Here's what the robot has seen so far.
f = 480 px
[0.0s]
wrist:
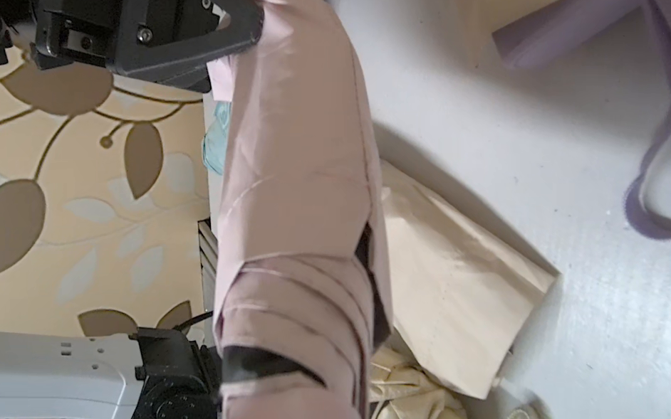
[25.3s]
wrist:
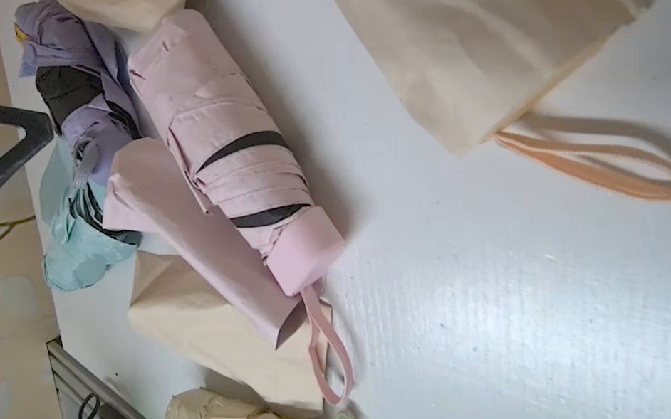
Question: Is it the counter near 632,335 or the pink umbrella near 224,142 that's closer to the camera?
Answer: the counter

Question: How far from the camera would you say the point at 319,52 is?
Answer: 23 cm

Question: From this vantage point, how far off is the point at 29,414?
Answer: 74 cm

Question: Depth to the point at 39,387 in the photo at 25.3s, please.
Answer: 75 cm

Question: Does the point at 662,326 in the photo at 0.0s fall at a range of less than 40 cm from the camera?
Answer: yes

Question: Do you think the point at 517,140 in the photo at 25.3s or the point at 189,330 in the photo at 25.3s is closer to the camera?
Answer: the point at 517,140 in the photo at 25.3s

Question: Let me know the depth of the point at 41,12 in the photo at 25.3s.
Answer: 38 cm

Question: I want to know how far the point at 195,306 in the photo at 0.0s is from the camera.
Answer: 85 cm

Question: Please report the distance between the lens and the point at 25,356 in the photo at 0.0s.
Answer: 38 cm

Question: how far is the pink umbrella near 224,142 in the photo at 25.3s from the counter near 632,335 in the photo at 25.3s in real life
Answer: 19 cm

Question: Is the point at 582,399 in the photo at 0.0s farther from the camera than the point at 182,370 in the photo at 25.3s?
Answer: no

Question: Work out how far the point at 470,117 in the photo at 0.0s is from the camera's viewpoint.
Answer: 22 cm

